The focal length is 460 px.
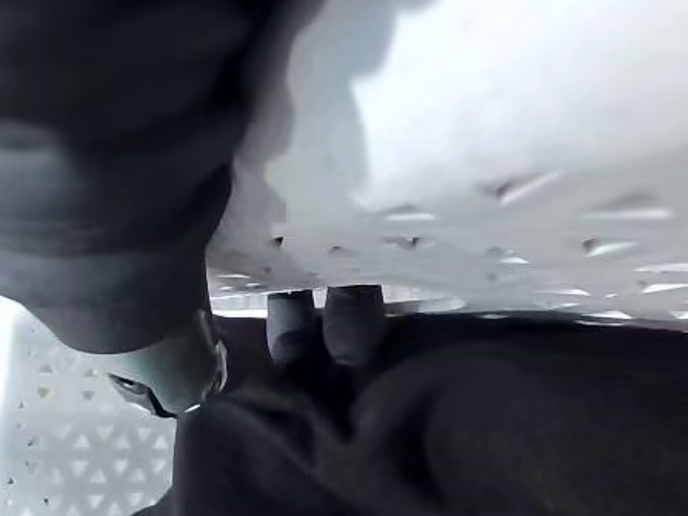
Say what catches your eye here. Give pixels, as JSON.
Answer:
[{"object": "black garment", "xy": [511, 496]}]

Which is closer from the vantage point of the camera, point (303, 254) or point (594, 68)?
point (594, 68)

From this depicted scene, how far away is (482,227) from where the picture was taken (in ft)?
0.270

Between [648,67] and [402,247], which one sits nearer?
[648,67]

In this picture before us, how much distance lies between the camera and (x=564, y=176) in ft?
0.217

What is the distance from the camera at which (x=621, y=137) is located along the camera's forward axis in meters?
0.061

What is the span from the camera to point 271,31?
50 mm

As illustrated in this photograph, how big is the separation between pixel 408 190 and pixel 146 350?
2.21 inches

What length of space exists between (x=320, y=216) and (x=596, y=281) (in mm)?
58

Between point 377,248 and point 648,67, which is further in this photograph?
point 377,248

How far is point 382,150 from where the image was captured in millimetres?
65

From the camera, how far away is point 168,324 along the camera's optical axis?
3.31 inches

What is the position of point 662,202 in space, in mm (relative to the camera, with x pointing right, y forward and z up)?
(44, 70, 7)

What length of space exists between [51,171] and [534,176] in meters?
0.060

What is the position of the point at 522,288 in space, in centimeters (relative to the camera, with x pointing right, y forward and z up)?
(3.8, 10.5, -0.7)

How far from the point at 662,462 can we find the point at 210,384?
0.333ft

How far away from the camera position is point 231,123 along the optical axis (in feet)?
0.193

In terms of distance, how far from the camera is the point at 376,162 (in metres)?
0.067
